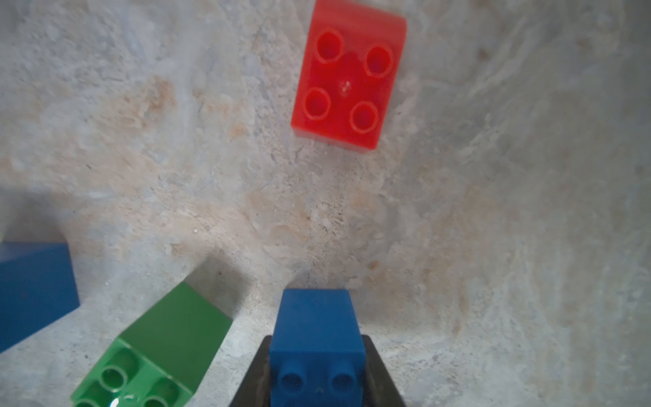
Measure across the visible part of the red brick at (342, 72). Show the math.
Physical size ~ 3.2 cm
Edges: (303, 62), (393, 85)
Size in the image = sqrt((393 - 303)**2 + (85 - 62)**2) = 93 px
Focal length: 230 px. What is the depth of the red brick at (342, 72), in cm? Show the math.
Distance = focal length * physical size / size in the image = 230 * 3.2 / 93 = 7.9 cm
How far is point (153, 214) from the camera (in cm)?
10.5
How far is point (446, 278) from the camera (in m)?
0.113
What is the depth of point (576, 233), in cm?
10.9
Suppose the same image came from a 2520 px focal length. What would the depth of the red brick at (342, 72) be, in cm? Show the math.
Distance = focal length * physical size / size in the image = 2520 * 3.2 / 93 = 86.7 cm
